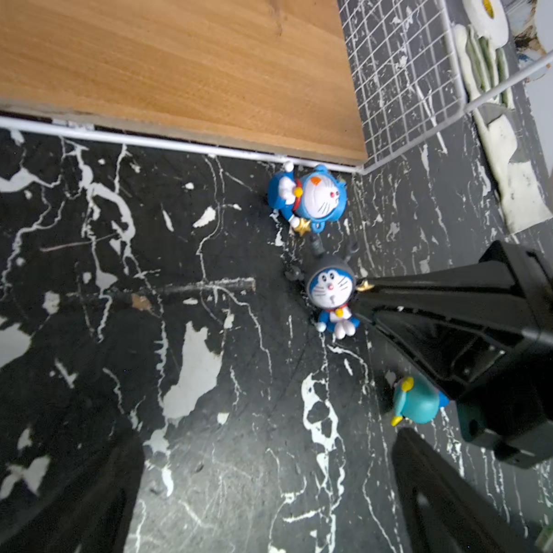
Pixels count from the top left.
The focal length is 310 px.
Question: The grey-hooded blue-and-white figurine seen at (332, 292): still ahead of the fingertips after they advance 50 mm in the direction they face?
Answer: yes

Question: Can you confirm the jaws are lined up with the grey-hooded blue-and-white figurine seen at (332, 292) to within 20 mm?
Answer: no

